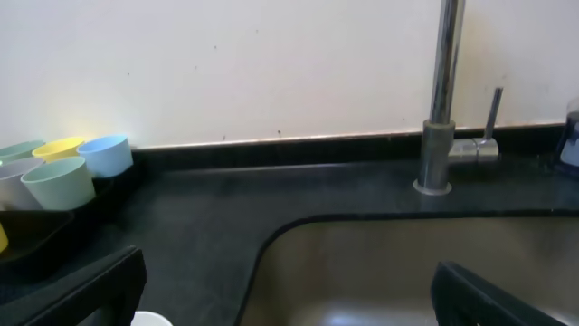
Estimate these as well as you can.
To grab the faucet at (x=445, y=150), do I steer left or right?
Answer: right
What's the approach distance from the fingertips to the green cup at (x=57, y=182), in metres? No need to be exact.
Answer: ~0.25 m
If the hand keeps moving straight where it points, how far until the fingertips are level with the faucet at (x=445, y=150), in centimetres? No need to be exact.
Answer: ~26 cm
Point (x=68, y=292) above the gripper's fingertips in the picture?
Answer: no
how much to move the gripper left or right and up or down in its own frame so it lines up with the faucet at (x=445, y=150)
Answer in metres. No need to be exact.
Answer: right 0.19 m; down 0.08 m
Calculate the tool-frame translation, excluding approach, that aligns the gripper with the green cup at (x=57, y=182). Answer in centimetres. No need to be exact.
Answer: left 31 cm; down 13 cm
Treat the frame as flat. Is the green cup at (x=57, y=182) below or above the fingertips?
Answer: above
